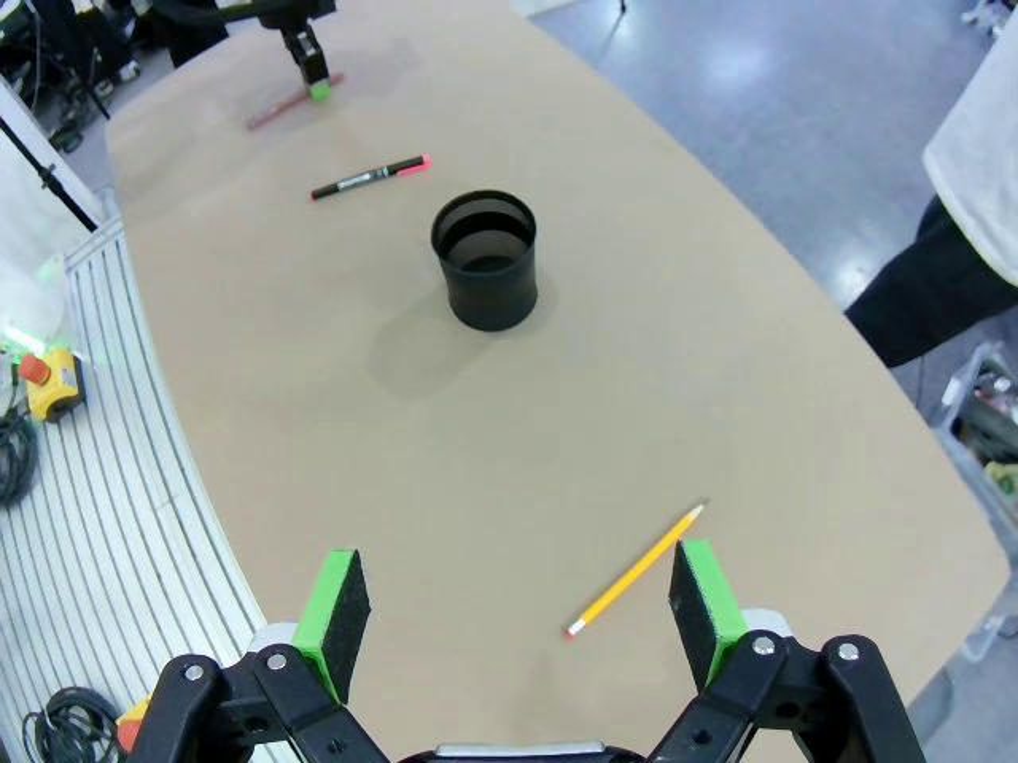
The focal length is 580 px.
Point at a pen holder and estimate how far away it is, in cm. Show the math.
Pixel: (485, 229)
Opposite edges: (482, 191), (485, 329)
Size in pixels = √((485 - 482)² + (329 - 191)²) = 138 px
Actual size ≈ 12.1 cm
Distance = focal length · actual size / size in pixels = 580 · 12.1 / 138 = 50.9 cm
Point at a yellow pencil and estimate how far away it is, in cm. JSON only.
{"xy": [644, 560], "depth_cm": 43.5}
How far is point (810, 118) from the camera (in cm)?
182.4
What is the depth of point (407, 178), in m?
0.585
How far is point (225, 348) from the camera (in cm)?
52.8
